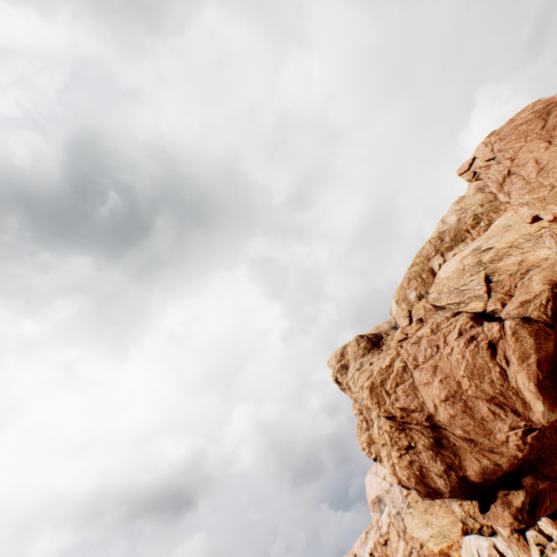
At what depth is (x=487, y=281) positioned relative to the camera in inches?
1050

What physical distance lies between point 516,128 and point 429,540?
8376 cm

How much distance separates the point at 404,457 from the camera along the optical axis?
84.2ft

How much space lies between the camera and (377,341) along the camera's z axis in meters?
40.1

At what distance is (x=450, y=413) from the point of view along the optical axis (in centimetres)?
2255

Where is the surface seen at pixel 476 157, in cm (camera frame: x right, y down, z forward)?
(2533, -1553, 3562)

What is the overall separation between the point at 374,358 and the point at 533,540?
38.9 m

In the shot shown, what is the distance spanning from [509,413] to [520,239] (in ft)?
49.9

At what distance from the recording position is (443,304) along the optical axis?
1118 inches

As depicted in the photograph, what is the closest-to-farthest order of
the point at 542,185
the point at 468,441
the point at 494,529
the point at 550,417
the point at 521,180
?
the point at 550,417
the point at 468,441
the point at 542,185
the point at 521,180
the point at 494,529

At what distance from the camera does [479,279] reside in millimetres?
27078

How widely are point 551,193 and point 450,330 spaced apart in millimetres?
13911

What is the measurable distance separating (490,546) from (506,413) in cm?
5328

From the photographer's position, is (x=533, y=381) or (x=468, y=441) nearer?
(x=533, y=381)

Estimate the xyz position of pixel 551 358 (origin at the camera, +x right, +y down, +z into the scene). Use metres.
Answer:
(18.89, 5.51, 19.28)

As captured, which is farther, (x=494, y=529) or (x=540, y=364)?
(x=494, y=529)

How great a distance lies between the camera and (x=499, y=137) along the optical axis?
29453 millimetres

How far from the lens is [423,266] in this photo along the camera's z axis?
119 feet

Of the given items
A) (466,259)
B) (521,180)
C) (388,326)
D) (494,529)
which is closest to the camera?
(521,180)

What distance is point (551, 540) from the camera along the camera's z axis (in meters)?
41.8

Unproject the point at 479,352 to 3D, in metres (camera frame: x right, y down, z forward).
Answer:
(15.55, 5.74, 21.50)

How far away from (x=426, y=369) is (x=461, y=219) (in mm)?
21436

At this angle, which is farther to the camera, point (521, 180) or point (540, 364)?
point (521, 180)
